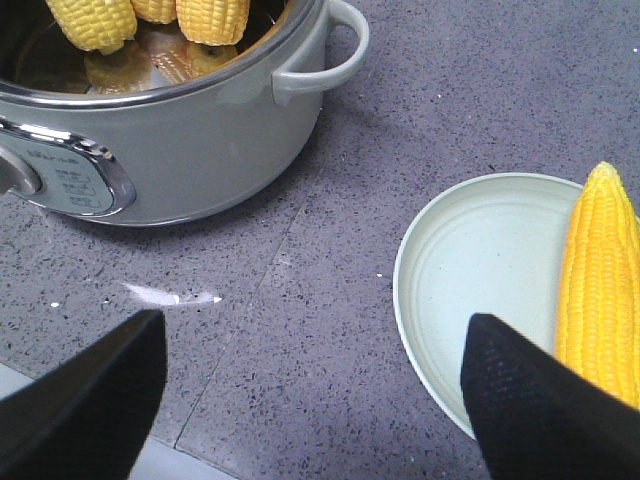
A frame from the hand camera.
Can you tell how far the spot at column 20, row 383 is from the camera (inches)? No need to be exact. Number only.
12
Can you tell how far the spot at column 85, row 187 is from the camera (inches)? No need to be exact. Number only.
11
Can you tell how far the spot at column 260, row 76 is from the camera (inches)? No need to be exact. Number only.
10
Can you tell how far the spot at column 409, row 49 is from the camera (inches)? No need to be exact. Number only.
18
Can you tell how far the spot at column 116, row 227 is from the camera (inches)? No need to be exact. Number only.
14
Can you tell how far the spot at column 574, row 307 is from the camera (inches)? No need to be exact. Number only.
12
